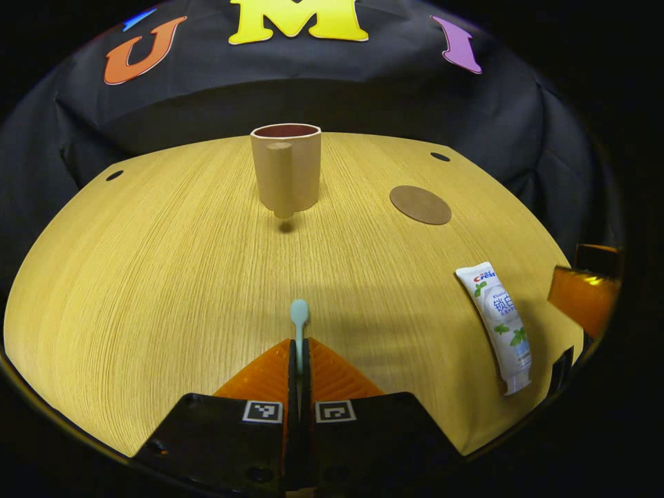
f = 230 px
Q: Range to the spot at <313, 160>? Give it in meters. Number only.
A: 0.224
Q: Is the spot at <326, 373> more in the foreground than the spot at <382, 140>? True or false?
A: true
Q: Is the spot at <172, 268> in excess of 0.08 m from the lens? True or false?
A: true
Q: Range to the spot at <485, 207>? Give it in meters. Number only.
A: 0.320
